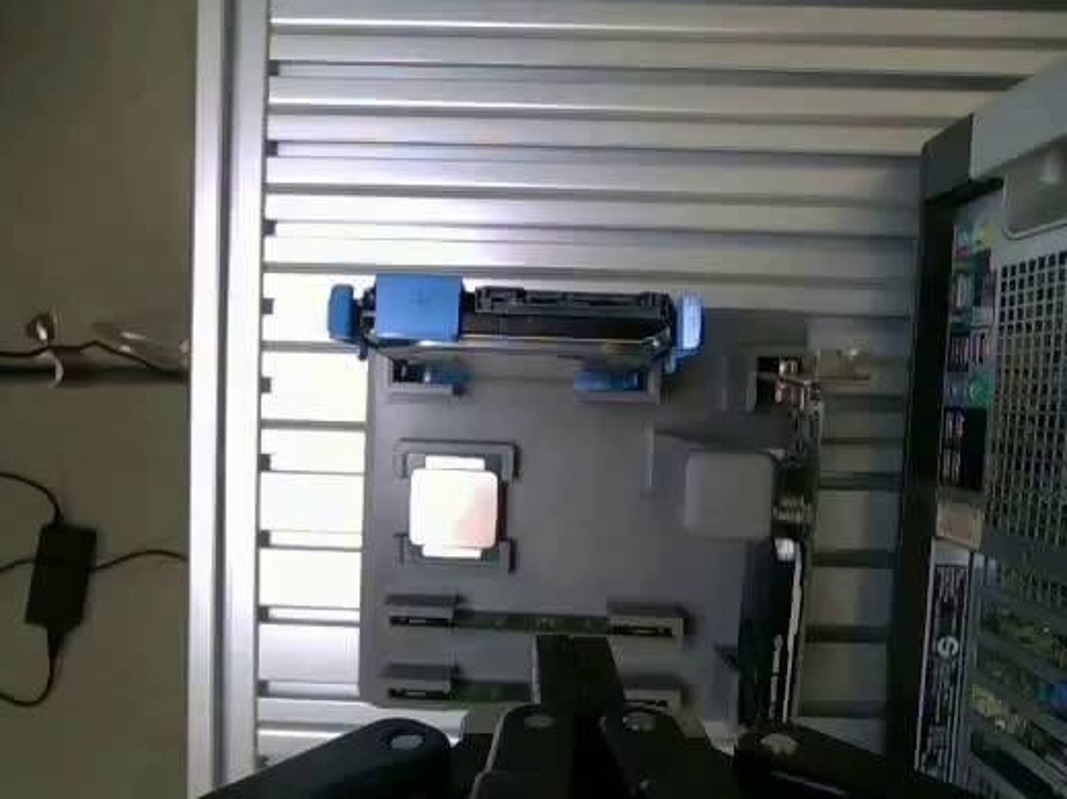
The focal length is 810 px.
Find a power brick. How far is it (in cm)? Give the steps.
Pixel: (58, 567)
Endpoints: (49, 637), (71, 524)
Apparent span = √((71 - 49)² + (637 - 524)²) = 115 px
Physical span ≈ 18.5 cm
Depth = focal length × physical span / apparent span = 810 × 18.5 / 115 = 130.3 cm
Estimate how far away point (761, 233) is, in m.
0.40
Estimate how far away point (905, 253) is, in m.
0.40
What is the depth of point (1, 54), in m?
1.26
